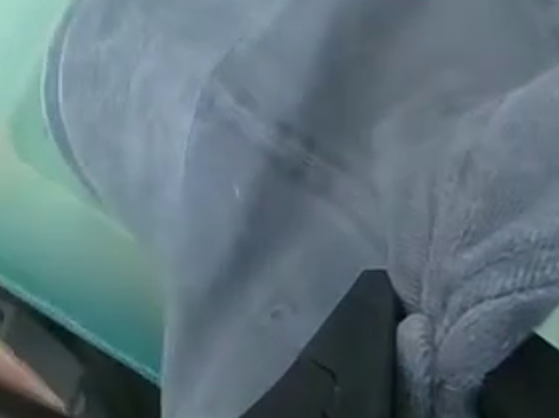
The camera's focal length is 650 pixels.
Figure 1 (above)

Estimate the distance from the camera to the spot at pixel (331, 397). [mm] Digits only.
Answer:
66
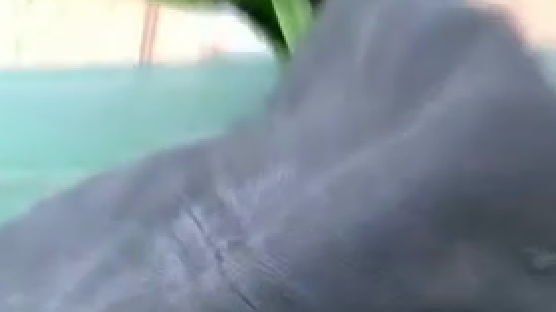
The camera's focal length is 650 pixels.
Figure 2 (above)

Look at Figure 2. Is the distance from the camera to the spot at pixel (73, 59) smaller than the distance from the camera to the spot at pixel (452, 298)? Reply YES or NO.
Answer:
NO
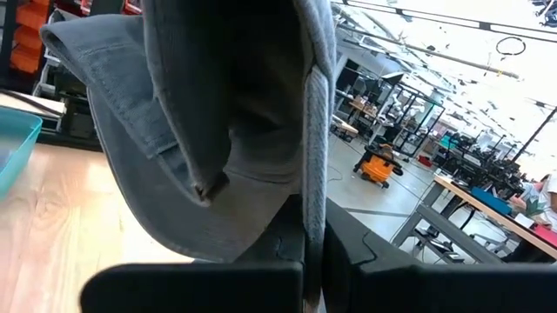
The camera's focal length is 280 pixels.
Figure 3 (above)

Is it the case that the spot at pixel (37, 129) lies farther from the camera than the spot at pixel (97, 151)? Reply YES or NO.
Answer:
NO
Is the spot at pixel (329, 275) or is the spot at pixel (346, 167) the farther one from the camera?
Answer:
spot at pixel (346, 167)
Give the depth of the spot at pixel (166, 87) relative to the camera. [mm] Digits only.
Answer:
118
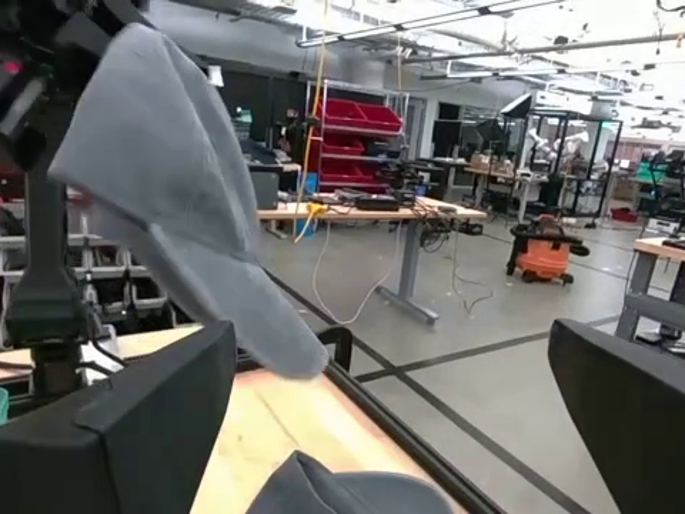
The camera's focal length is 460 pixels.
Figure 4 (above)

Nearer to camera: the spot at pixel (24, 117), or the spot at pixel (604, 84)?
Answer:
spot at pixel (24, 117)
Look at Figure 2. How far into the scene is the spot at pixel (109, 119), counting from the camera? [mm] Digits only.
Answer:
253
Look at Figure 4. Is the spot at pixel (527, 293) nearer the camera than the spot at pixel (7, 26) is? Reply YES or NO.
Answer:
NO
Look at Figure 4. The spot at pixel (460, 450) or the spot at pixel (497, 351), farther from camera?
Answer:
spot at pixel (497, 351)
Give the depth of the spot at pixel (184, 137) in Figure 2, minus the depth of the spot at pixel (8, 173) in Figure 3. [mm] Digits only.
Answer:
-83
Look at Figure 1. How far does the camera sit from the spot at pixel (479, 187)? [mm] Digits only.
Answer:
87
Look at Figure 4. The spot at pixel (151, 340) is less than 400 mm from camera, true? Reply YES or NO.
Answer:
NO
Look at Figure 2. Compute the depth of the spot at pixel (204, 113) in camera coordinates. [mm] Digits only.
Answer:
246
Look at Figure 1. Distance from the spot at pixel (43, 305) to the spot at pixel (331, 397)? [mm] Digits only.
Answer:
222
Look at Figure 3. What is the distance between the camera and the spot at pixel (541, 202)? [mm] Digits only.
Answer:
2095
